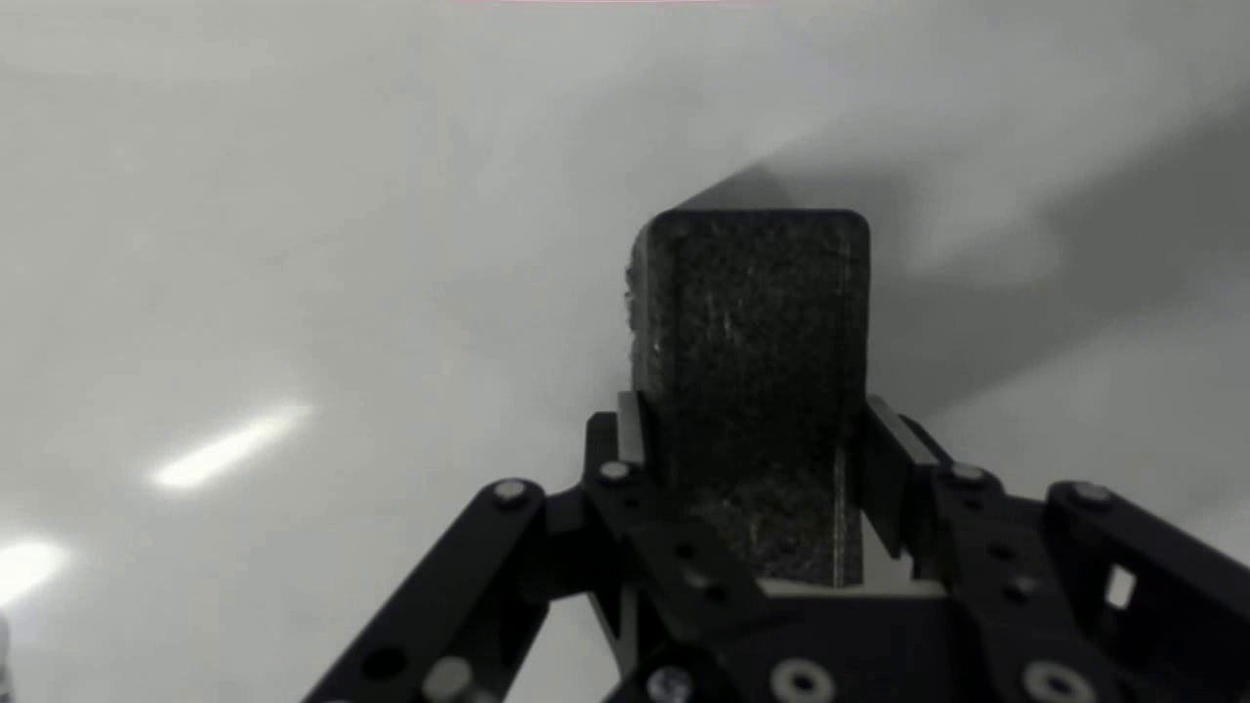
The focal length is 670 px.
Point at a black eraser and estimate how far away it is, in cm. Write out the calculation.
Location: (758, 311)
Opposite edges: (639, 394), (864, 398)
Size in pixels = sqrt((864 - 639)^2 + (398 - 394)^2) = 225 px
Actual size: about 5.0 cm
Depth = focal length * actual size / size in pixels = 670 * 5.0 / 225 = 14.9 cm
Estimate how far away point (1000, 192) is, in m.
0.180
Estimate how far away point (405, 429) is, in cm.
17.0
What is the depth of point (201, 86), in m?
0.156
